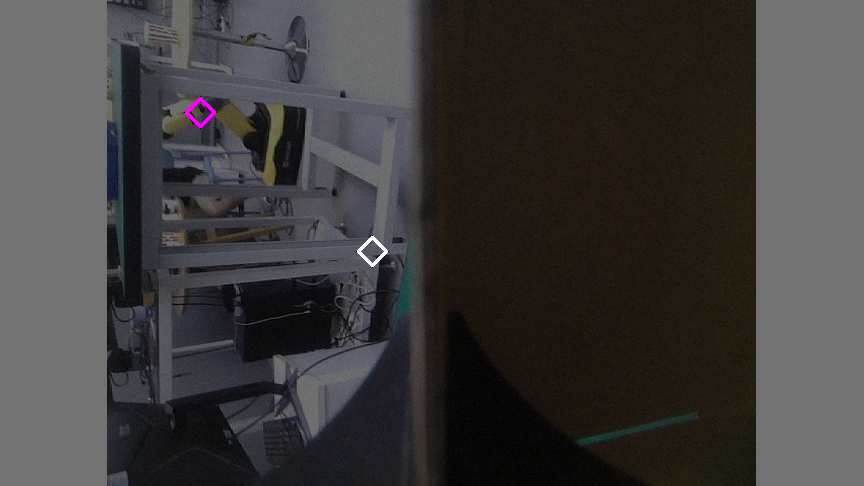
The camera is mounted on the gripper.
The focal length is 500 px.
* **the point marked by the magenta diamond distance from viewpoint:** 298 centimeters
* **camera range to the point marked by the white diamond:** 216 centimeters
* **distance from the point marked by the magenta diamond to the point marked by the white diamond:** 157 centimeters
